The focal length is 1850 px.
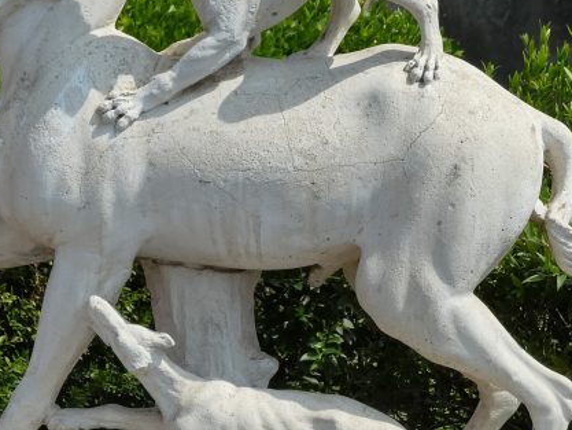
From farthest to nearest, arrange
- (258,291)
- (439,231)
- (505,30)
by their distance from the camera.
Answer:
1. (505,30)
2. (258,291)
3. (439,231)

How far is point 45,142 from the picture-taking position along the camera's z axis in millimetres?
3611

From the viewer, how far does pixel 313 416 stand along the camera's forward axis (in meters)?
3.60

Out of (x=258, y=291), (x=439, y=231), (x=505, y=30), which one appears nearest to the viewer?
(x=439, y=231)

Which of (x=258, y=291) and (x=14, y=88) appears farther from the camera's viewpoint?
(x=258, y=291)

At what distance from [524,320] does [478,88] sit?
104 cm

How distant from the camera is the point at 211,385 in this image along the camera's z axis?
363cm

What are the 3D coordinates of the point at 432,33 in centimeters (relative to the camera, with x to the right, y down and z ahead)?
(28, -35, 360)

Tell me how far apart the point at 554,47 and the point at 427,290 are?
7.10 meters

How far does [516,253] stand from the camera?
437cm

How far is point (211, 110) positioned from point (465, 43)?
648 cm

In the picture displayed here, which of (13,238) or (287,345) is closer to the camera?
(13,238)

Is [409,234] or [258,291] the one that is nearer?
[409,234]

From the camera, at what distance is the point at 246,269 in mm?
3762

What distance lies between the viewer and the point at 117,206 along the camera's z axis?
11.9 feet

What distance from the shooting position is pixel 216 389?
3.62 m

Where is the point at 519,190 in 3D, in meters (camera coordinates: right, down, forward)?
(0.45, -0.05, 3.61)

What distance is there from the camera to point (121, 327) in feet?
11.8

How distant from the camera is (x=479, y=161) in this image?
11.7ft

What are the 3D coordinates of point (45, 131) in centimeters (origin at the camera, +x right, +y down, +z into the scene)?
(-47, -16, 361)

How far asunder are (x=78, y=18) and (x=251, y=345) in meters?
0.75

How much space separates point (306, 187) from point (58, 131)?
50 cm

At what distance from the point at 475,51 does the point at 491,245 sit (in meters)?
6.54
